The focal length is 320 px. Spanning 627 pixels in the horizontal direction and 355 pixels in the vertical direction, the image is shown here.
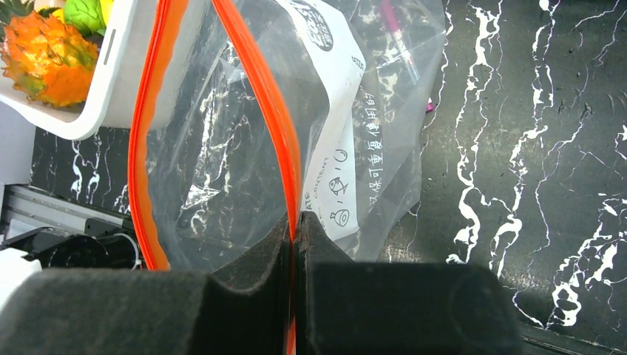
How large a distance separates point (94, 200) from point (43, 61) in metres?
0.249

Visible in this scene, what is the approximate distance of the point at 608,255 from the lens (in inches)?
12.33

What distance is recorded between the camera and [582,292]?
1.049ft

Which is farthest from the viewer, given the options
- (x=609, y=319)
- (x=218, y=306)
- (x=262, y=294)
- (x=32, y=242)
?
(x=32, y=242)

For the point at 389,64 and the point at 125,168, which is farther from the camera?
the point at 125,168

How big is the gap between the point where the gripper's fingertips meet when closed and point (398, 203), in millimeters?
245

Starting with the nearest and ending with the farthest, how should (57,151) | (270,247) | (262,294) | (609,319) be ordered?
(262,294)
(270,247)
(609,319)
(57,151)

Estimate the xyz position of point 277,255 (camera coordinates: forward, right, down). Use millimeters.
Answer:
(94, -11, 22)

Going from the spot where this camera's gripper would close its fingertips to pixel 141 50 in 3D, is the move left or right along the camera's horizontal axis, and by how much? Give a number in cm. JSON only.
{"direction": "left", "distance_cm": 18.7}

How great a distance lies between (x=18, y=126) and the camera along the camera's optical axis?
58.3 centimetres

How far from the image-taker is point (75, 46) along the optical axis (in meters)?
0.371

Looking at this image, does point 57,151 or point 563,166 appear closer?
point 563,166

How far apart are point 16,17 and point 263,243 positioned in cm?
46.6

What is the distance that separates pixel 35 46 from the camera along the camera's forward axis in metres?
0.348

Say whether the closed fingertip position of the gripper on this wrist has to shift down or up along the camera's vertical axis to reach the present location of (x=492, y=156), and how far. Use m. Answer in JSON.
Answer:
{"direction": "up", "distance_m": 0.044}

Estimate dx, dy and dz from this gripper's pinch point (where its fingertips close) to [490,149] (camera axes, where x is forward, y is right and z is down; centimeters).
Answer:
(19.6, 20.0, -5.2)

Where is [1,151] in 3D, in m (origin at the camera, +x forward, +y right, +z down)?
(0.571, -0.561, -0.053)

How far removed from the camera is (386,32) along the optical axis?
370mm

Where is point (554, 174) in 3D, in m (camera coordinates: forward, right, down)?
(0.327, 0.248, -0.007)

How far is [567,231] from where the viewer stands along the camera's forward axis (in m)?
0.324

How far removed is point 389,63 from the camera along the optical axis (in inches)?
14.61

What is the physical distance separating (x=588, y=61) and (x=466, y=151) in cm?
14.2

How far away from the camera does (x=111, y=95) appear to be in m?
0.345

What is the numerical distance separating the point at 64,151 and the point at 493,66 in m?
0.661

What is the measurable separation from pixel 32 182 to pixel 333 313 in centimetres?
74.6

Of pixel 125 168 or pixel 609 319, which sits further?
pixel 125 168

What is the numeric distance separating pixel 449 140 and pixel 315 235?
297mm
